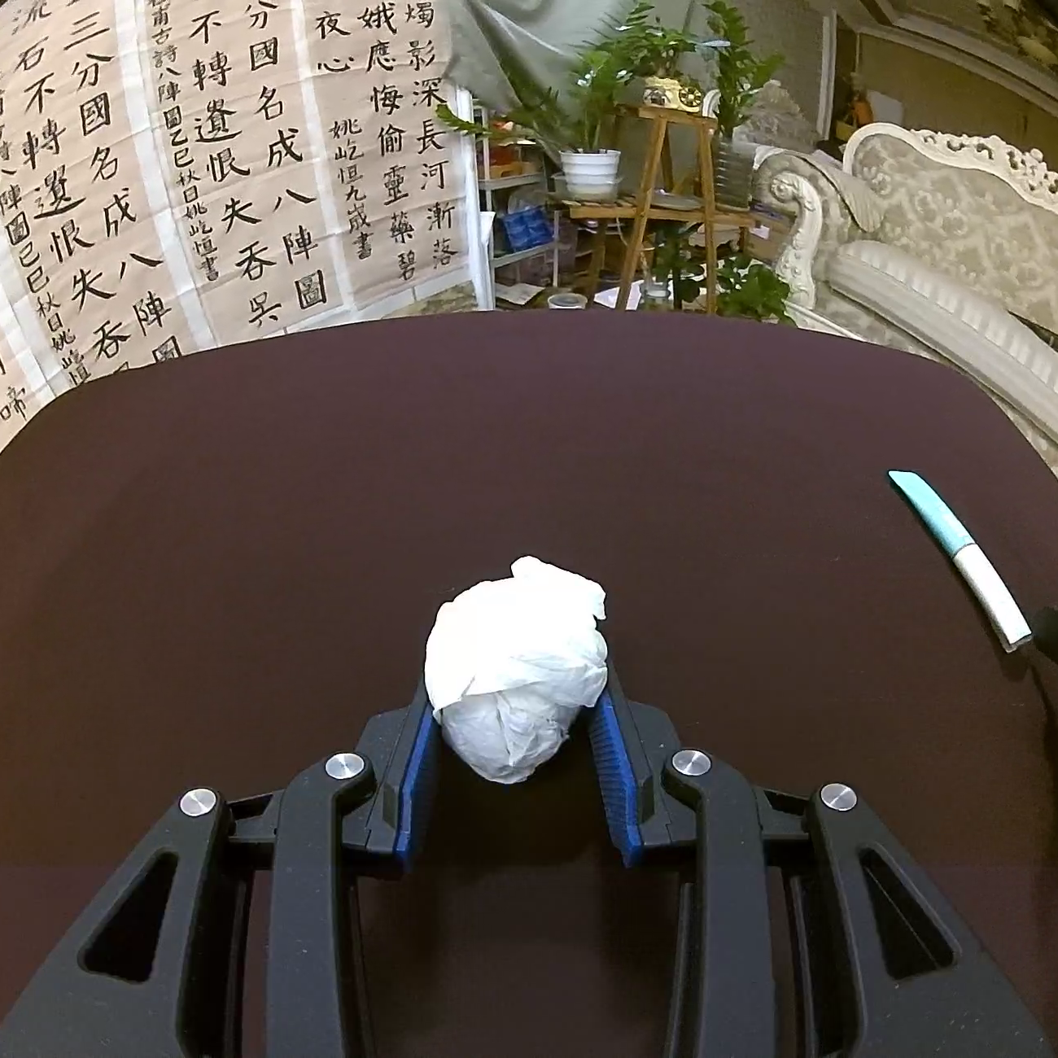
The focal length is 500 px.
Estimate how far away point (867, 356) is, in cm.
24.6
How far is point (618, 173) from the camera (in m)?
0.984
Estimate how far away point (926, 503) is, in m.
0.156
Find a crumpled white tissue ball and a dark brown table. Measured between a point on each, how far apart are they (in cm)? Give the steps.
Crumpled white tissue ball: at (518, 675), depth: about 9.4 cm
Dark brown table: at (427, 455), depth: about 18.4 cm
Offset across the image: about 6.9 cm
Depth offset = 18.4 - 9.4 = 9.0 cm
Distance = sqrt(offset across the image^2 + depth offset^2) = sqrt(6.9^2 + 9.0^2) = 11.3 cm
